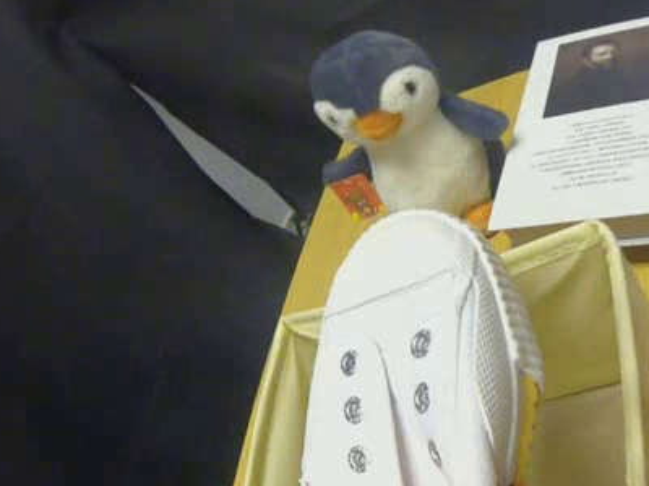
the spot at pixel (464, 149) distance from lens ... 449 millimetres
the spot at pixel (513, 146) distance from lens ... 424 millimetres
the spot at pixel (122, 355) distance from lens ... 842 millimetres
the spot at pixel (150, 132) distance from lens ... 959 millimetres
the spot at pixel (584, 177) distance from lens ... 343 millimetres
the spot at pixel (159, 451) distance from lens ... 831 millimetres
